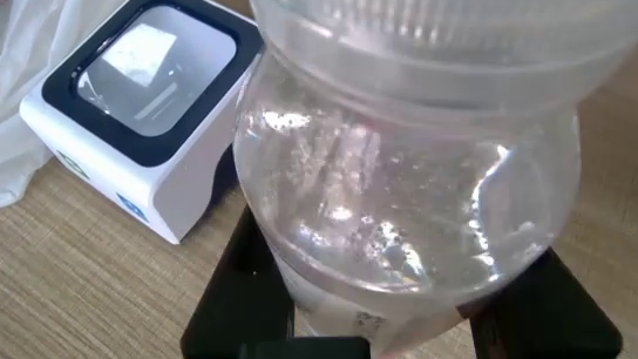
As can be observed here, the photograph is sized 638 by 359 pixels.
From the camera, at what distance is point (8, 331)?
0.20 m

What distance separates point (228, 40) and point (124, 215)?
0.11 meters

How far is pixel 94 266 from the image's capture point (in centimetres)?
20.9

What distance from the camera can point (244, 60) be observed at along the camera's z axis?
0.651 ft

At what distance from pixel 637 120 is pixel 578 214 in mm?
90

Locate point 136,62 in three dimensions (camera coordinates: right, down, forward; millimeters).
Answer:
(-92, -59, 197)

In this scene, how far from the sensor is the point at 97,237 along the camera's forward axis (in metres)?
0.22

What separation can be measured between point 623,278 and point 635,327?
2.5 cm

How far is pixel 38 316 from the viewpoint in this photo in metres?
0.20

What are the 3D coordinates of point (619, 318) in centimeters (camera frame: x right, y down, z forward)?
(15.8, 7.3, 19.3)

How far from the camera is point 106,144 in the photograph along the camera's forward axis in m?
0.18

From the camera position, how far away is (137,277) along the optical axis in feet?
0.67

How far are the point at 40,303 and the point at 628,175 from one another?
1.121 feet

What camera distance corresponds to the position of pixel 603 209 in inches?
8.67

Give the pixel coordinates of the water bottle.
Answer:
[407, 175]
